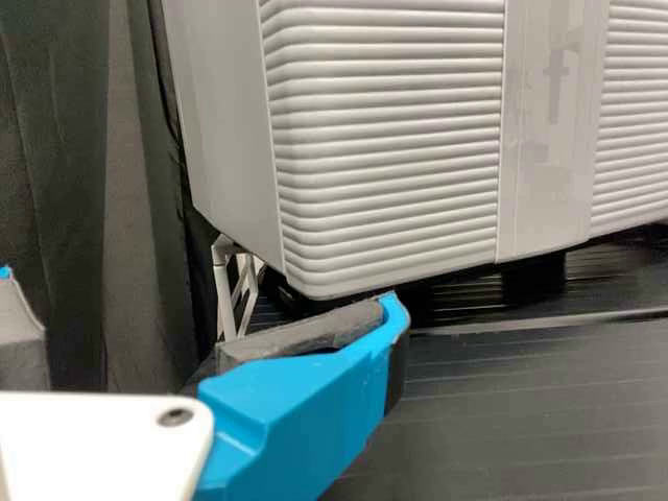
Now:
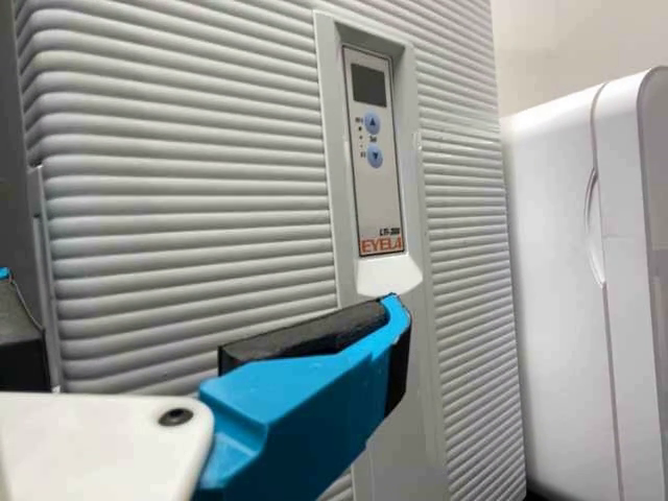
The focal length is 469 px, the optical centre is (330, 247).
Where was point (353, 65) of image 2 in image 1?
out of view
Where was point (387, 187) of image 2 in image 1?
out of view
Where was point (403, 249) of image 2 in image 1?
out of view
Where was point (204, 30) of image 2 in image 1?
out of view
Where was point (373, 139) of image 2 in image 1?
out of view
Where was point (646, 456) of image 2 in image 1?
out of view
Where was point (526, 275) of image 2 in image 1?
out of view
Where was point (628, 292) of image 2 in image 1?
out of view
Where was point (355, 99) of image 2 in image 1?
out of view
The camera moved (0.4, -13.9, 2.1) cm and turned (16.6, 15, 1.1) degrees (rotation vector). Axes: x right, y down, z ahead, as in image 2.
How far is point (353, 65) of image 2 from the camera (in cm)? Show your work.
Same point in image 1: out of view, so can't triangulate
Depth by eye ≈ 24.9 cm
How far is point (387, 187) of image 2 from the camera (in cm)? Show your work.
Same point in image 1: out of view, so can't triangulate
Depth by eye ≈ 26.3 cm
